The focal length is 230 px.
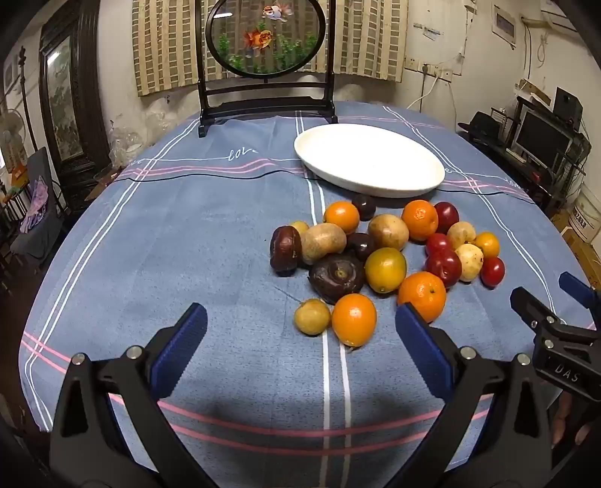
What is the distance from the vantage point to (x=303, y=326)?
0.161 m

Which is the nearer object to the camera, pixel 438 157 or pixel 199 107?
pixel 438 157

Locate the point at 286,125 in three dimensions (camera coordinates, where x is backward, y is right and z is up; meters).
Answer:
(-0.519, -0.034, 0.276)

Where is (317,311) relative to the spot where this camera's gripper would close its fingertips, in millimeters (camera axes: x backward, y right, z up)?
(-32, 13, -19)

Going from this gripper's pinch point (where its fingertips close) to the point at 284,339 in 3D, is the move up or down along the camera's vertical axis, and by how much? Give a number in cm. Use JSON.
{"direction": "down", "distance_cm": 4.3}

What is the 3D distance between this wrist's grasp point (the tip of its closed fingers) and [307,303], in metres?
0.041

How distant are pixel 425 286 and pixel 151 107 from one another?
1.546 m

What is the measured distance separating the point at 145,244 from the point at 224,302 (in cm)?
13.7

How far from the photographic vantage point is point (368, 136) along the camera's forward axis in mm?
434

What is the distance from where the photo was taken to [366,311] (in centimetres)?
15.3

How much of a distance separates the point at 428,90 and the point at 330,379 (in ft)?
4.901

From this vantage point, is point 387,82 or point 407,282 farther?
point 387,82

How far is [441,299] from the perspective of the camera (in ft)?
0.516

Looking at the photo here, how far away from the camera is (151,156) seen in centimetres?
38.8

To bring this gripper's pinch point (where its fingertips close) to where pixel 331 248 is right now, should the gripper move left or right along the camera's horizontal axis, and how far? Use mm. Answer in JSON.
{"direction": "right", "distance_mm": 27}

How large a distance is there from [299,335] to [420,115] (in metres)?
0.813

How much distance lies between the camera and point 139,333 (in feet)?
0.511

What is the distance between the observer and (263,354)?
154 mm

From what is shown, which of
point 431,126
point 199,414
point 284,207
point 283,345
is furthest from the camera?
point 431,126

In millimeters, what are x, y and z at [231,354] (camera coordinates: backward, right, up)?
(-152, -52, -88)

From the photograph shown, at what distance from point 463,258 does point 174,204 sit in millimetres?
361

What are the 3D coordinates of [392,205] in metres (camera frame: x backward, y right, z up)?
(-0.290, 0.124, 0.044)

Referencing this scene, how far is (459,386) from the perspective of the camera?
0.046 meters

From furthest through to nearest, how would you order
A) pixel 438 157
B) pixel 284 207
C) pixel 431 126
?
pixel 431 126 → pixel 438 157 → pixel 284 207

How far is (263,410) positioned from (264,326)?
68 millimetres

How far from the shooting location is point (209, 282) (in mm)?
201

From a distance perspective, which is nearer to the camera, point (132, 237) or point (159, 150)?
point (132, 237)
